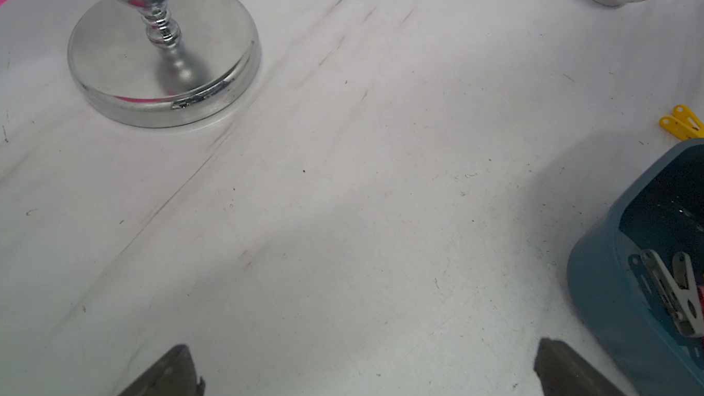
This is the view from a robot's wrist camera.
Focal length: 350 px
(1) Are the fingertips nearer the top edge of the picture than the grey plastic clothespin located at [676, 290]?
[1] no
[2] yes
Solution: 1
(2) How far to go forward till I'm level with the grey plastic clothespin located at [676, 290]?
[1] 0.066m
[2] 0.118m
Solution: 2
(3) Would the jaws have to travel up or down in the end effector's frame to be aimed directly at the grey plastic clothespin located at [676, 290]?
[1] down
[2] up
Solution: 1
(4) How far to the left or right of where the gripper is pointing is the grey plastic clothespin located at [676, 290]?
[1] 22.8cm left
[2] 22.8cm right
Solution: 2
